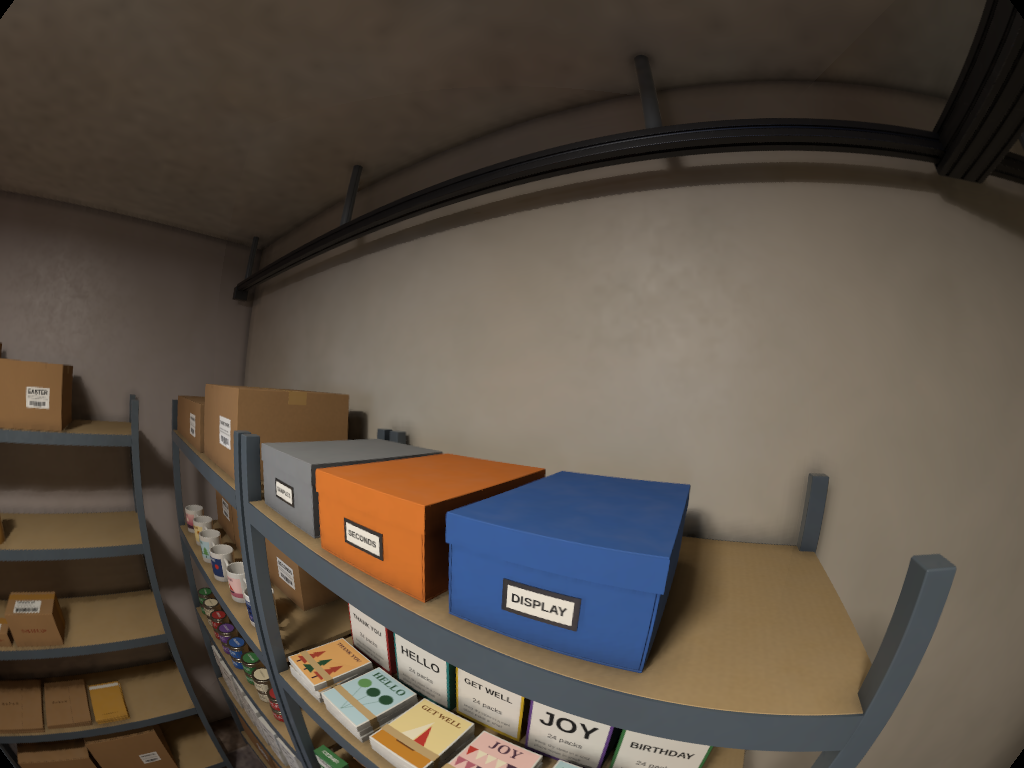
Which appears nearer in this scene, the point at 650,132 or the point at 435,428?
the point at 650,132

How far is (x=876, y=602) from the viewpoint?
13.95 inches

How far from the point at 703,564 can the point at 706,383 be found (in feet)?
0.947

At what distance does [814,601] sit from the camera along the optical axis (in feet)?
0.920

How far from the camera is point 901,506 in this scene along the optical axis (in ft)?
1.184

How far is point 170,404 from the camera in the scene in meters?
1.224

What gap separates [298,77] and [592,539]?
1.018m

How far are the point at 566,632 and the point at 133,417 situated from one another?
1459mm

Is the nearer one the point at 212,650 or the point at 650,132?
the point at 650,132

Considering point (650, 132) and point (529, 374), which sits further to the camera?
point (529, 374)

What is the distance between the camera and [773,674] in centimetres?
18.9

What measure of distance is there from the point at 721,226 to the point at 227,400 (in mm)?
1060

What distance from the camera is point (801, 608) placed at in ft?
0.901

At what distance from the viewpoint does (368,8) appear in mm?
410

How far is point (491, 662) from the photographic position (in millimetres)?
263

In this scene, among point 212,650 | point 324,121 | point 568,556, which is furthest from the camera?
point 212,650

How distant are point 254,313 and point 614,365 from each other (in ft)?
5.710

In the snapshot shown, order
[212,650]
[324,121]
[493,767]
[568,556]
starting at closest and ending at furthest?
1. [568,556]
2. [493,767]
3. [324,121]
4. [212,650]

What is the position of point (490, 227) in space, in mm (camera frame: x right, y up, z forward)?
(-49, 358, 817)

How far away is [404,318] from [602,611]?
33.31 inches

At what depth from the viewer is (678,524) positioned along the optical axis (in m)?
0.300

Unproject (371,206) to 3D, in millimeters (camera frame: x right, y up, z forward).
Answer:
(-455, 574, 1077)

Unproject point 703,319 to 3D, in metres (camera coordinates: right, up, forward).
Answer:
(0.322, 0.108, 0.575)
